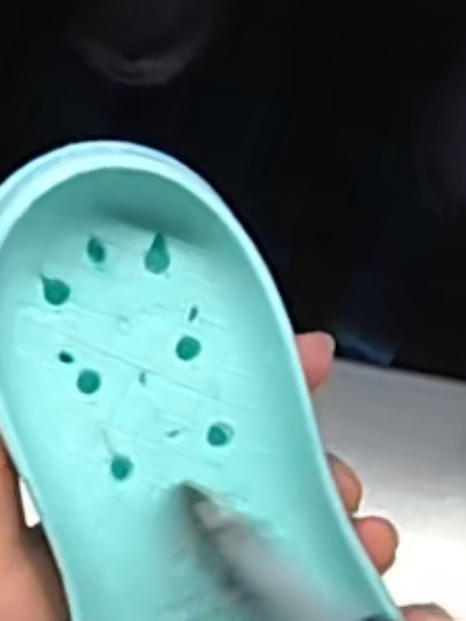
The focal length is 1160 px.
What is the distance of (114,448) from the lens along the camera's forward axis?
0.261 metres

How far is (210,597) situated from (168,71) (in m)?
0.412

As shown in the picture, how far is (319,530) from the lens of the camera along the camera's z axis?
0.256 metres

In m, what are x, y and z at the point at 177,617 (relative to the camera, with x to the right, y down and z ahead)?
(-0.013, 0.070, 0.260)

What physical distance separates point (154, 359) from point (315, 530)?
0.054 metres

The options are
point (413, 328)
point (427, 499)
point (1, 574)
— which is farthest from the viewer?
point (413, 328)

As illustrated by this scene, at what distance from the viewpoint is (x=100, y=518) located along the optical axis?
255mm

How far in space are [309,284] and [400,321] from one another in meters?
0.053

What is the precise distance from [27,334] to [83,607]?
6.2 cm

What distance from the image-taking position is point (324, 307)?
0.635 m

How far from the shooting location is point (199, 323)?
0.266 m

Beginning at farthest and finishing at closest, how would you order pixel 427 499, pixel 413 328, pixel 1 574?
1. pixel 413 328
2. pixel 427 499
3. pixel 1 574

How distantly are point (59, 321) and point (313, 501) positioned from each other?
0.070m

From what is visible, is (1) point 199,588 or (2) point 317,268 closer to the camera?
(1) point 199,588

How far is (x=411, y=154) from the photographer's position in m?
0.637

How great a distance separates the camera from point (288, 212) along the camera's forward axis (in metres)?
0.635

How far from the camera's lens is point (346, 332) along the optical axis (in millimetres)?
632

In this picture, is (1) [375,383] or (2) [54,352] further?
(1) [375,383]

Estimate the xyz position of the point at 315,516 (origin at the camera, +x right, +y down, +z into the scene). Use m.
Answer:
(0.019, 0.046, 0.256)

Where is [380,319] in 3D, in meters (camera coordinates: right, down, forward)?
(0.080, 0.006, 0.632)

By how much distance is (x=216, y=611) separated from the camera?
264 millimetres

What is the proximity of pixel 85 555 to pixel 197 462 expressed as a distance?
3.4cm
